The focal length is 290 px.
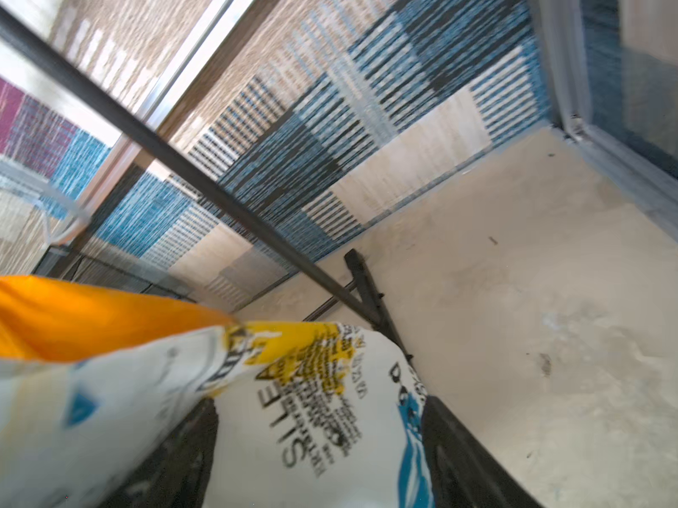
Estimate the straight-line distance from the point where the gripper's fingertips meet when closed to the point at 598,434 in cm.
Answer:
29.4

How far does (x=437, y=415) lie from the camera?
0.086 meters

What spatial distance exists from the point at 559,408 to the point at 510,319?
0.088 metres

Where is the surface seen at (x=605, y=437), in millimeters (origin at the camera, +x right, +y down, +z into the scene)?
(221, 143, 257)

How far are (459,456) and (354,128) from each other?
447mm

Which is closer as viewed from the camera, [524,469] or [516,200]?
[524,469]

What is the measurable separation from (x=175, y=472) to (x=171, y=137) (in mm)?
480

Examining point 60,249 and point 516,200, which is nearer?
point 516,200

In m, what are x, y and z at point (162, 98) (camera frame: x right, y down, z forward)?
(-0.238, -0.195, 0.364)

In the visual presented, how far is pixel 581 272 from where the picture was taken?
0.323m

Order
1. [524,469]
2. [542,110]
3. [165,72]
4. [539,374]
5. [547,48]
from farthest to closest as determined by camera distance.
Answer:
1. [542,110]
2. [547,48]
3. [165,72]
4. [539,374]
5. [524,469]

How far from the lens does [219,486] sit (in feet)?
0.284

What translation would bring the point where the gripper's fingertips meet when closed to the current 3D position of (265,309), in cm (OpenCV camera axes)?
(-16.6, 6.8, 55.4)

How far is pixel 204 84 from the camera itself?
1.260ft

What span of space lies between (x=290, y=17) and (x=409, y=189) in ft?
1.029

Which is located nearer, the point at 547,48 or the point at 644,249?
the point at 644,249

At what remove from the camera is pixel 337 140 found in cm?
46.6

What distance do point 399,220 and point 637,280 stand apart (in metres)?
0.300

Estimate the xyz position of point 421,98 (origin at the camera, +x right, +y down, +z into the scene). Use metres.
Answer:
(0.120, -0.215, 0.431)

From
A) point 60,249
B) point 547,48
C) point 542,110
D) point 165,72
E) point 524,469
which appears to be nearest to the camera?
point 524,469

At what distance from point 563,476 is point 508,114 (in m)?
0.430

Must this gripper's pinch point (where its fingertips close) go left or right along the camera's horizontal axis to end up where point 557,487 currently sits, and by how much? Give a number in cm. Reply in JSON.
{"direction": "right", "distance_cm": 19.1}

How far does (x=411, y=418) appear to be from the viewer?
13.7 centimetres

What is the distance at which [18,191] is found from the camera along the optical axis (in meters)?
0.449

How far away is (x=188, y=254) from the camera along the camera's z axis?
608 millimetres

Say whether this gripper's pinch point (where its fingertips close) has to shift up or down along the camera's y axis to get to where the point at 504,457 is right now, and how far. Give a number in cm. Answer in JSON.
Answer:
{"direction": "down", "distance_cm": 13.2}

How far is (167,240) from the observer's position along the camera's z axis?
1.885ft
